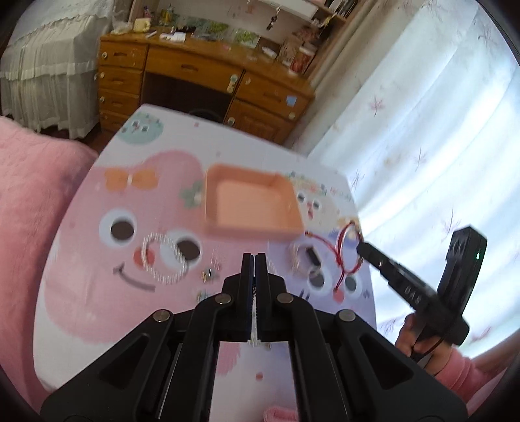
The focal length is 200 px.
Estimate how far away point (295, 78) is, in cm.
90.1
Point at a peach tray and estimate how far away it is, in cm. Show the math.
Pixel: (246, 203)
Edges: (204, 198), (297, 205)
Size in the image = sqrt((297 - 204)^2 + (205 - 198)^2) = 93 px
True size: about 17.9 cm
Depth = focal length * true size / size in the image = 200 * 17.9 / 93 = 38.5 cm
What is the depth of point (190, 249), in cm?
29.9
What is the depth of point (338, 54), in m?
0.716
